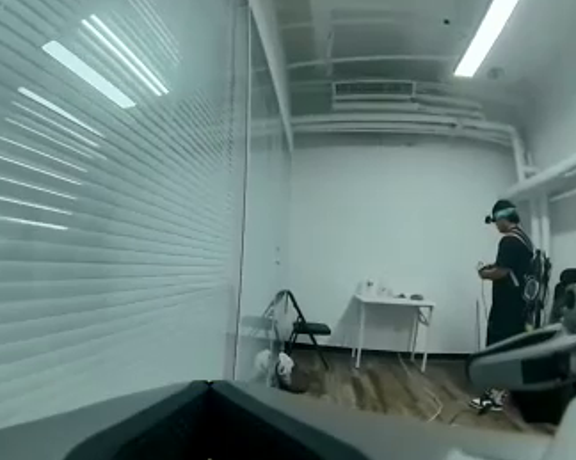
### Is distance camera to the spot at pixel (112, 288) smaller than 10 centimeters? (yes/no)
no

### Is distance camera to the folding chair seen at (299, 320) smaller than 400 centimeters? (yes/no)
yes

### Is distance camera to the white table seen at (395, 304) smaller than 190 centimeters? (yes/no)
no

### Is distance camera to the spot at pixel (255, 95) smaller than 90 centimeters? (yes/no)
no

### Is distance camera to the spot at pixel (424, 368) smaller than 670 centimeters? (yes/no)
yes

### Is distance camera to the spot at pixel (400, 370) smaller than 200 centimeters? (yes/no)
no

